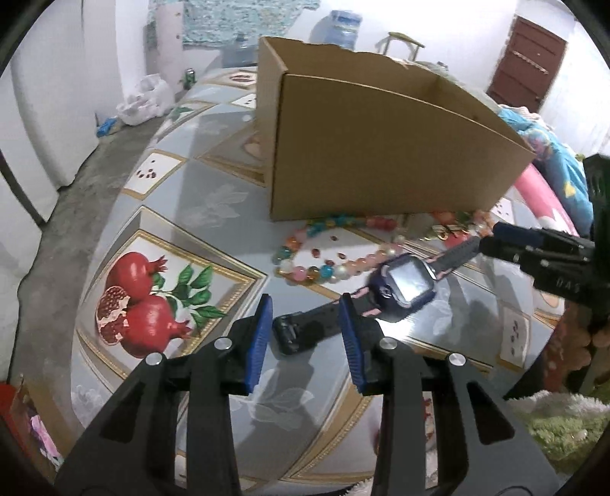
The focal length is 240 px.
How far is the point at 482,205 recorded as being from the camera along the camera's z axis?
9.25 inches

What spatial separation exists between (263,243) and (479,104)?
0.351 metres

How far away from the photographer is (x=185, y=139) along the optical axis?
235 millimetres

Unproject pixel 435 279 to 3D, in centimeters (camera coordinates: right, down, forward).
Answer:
(9.9, 2.8, 16.0)

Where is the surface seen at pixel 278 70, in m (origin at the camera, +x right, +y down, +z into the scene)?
(-0.015, -0.090, 0.098)

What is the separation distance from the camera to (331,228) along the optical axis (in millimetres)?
190

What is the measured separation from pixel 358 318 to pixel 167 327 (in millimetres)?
117

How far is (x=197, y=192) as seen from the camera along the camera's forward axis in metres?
0.190

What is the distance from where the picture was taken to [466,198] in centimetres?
21.3

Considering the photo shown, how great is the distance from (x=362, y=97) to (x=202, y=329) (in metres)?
0.164

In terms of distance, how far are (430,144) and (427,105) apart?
0.034 metres

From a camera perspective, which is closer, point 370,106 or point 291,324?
point 370,106

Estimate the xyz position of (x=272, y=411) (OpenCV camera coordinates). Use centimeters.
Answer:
(-2.0, 9.7, 10.9)

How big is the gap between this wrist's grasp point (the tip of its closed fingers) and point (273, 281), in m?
0.036

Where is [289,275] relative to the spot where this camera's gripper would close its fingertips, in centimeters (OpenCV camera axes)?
(-1.1, -1.3, 3.0)

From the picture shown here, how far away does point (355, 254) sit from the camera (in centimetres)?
18.0

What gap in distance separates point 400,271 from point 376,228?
51 millimetres

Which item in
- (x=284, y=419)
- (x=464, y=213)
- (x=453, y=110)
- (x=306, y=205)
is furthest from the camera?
(x=453, y=110)

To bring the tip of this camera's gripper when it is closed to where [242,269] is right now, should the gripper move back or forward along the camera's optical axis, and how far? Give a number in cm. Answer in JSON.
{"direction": "forward", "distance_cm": 2.7}

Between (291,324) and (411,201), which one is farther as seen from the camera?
(411,201)

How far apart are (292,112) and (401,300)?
0.439ft

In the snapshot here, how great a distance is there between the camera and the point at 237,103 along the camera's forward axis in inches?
11.94

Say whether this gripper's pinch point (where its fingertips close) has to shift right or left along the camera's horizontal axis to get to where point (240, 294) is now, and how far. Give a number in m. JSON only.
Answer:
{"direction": "left", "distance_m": 0.043}

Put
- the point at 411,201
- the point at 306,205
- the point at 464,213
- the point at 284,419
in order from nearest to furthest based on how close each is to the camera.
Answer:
the point at 284,419
the point at 306,205
the point at 411,201
the point at 464,213

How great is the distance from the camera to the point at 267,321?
10.9cm

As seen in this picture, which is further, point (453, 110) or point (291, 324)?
point (453, 110)

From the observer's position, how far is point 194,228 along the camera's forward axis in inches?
6.68
